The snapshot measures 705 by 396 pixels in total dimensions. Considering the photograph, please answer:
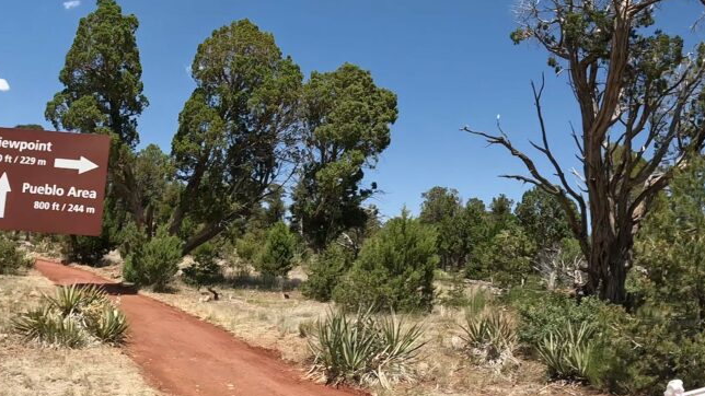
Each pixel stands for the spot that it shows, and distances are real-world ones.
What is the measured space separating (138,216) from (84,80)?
4.83 meters

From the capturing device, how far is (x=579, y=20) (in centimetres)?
1412

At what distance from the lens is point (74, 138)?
369cm

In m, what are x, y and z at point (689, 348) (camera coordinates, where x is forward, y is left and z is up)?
(8.27, -4.35, -1.95)

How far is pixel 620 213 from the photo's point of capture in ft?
45.8

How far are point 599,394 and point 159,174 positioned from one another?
23.9 m

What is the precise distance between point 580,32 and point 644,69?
161 cm

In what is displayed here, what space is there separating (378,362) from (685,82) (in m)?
9.77

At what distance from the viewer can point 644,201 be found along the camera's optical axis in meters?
14.4

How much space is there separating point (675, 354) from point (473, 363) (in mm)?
3244

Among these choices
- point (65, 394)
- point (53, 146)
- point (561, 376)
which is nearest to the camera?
point (53, 146)

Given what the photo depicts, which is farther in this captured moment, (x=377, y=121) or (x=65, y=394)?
(x=377, y=121)

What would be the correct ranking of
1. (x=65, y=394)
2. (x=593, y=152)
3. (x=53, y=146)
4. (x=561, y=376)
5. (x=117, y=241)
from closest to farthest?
(x=53, y=146) → (x=65, y=394) → (x=561, y=376) → (x=593, y=152) → (x=117, y=241)

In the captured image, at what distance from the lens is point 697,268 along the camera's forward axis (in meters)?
8.69

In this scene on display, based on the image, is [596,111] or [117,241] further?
[117,241]

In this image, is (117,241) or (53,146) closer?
(53,146)

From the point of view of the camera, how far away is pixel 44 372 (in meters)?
9.13

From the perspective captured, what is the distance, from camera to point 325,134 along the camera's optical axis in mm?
26370

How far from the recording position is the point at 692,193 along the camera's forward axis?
924 cm

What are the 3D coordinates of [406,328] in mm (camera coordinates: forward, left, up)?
(11690, -964, -2312)

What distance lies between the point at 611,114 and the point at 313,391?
8.48 meters

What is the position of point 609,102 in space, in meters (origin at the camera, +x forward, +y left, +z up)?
(13.37, -5.26, 1.96)

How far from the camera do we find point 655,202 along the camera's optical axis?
12.0 meters
